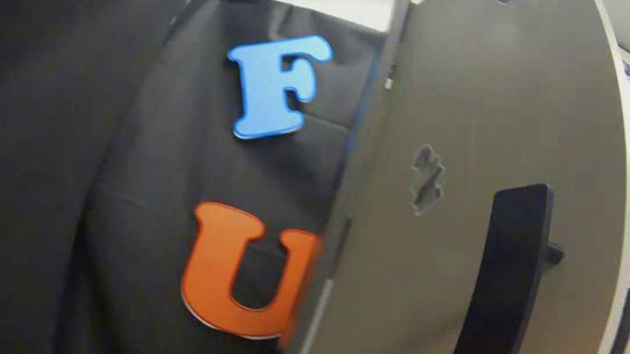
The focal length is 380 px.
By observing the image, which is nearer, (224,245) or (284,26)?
(224,245)

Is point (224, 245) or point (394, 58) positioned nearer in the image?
point (394, 58)

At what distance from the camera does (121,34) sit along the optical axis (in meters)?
0.755

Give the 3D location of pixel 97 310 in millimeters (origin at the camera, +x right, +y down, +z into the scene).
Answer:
(-473, 317, 653)

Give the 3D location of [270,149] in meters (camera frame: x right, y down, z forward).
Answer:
(-0.111, -0.080, 0.917)

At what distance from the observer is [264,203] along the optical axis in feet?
2.836

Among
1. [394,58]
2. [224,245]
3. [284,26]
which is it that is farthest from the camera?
[284,26]

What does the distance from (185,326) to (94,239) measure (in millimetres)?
294

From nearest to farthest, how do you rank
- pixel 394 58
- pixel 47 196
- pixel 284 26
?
pixel 394 58, pixel 47 196, pixel 284 26

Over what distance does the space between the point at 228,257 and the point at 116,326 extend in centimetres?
31.4

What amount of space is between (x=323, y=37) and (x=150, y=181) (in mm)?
728

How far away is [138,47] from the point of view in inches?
33.01

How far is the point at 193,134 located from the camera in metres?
0.862

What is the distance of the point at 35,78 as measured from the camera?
1.747 feet

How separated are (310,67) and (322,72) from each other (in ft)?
0.122

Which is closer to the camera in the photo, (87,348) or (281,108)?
(87,348)

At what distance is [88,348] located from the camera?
0.619 metres

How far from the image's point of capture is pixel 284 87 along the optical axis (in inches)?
38.92

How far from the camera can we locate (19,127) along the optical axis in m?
0.516

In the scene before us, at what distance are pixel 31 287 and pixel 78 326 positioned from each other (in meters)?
0.155

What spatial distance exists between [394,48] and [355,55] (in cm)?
73.0

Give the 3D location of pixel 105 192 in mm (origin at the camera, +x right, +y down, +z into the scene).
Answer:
(-467, 30, 734)

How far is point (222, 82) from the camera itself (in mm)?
948
